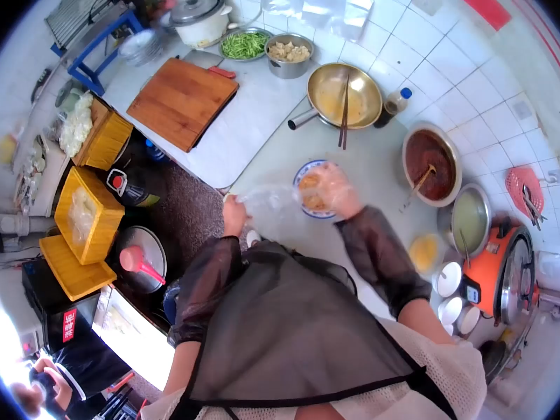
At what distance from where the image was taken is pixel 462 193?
0.541 metres

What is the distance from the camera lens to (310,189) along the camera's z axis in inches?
23.57

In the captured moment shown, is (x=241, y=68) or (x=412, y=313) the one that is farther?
(x=241, y=68)

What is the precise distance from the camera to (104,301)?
0.814m

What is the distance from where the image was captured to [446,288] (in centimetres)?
58.5

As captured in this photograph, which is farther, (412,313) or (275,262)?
(275,262)

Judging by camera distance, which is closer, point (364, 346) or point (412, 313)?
point (364, 346)

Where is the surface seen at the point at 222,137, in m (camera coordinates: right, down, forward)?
(-0.185, -0.232, 0.646)

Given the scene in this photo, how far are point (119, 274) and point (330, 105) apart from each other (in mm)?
1507

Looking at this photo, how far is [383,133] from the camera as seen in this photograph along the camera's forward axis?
0.655 metres

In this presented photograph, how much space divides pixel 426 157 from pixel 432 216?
0.708 feet

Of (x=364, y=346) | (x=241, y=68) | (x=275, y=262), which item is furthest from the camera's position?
(x=241, y=68)

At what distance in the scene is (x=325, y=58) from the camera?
0.610 meters

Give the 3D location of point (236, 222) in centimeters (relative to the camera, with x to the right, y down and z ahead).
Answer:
(-10.3, 2.9, 49.8)

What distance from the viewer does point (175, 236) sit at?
4.535ft

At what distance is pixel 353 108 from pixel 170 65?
71.1 centimetres

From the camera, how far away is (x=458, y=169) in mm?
526

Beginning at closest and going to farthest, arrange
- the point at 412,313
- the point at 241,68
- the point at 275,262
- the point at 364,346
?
1. the point at 364,346
2. the point at 412,313
3. the point at 275,262
4. the point at 241,68

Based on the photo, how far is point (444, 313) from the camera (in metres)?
0.579

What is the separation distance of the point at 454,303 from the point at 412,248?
0.330m

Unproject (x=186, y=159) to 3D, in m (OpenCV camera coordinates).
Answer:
(-0.302, -0.164, 0.639)

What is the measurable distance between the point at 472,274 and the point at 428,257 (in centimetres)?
21.0

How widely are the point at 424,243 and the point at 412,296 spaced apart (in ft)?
1.343
